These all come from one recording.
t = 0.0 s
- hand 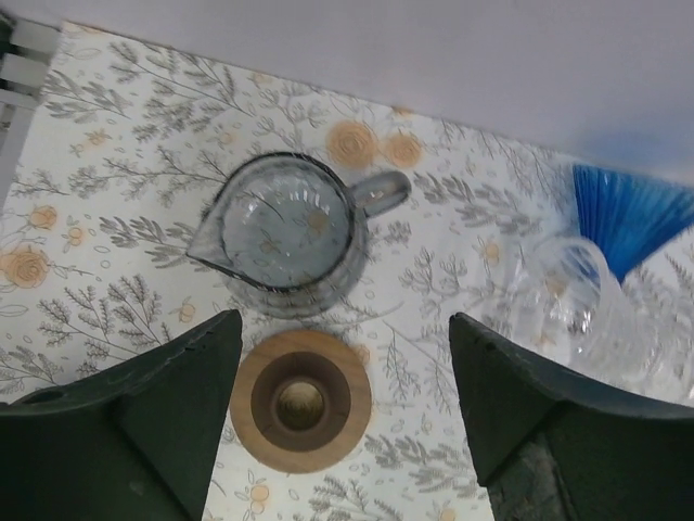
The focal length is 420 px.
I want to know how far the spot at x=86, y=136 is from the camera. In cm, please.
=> 31.6 centimetres
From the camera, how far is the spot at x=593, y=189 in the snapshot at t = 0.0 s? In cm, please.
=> 31.0 centimetres
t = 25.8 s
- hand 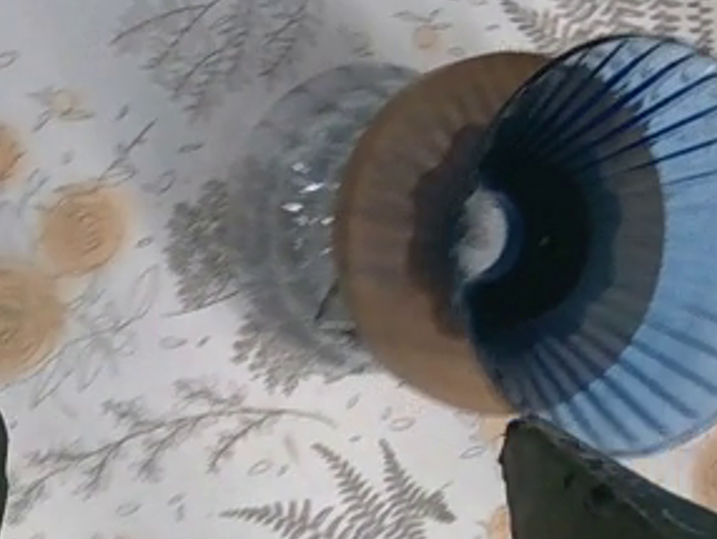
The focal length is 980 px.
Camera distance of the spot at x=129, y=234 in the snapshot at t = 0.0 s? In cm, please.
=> 31.2 centimetres
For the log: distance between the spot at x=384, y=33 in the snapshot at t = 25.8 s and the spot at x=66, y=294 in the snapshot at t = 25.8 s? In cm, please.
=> 15.1 centimetres
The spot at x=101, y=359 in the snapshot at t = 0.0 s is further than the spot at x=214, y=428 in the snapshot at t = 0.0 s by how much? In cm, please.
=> 18.4 centimetres
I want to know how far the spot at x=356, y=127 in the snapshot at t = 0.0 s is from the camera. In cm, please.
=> 33.2 centimetres
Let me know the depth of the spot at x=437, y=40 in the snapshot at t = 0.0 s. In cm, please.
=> 24.5 centimetres
